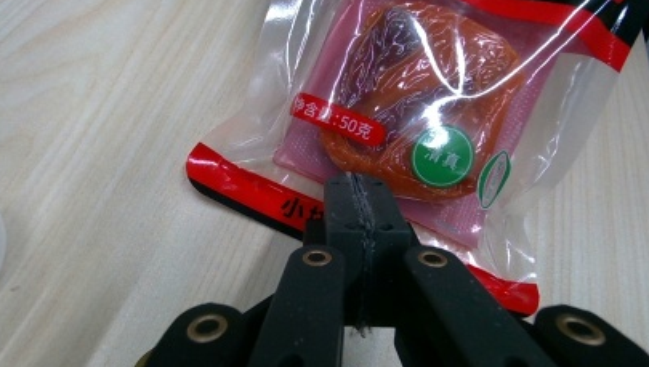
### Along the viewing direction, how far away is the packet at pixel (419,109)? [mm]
Roughly 111 mm

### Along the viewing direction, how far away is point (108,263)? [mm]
Roughly 98 mm

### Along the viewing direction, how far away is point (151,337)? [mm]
Roughly 92 mm

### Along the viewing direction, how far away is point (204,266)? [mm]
Roughly 102 mm

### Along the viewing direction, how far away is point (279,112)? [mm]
Roughly 129 mm

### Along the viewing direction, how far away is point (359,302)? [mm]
Roughly 75 mm

